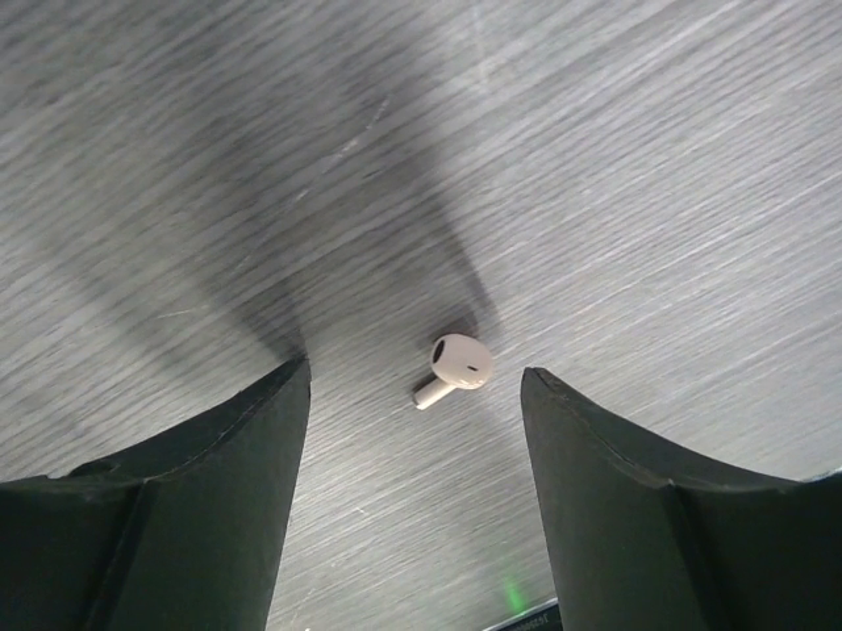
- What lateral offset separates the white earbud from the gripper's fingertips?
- 14 millimetres to the right.
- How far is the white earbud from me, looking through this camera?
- 149 millimetres.
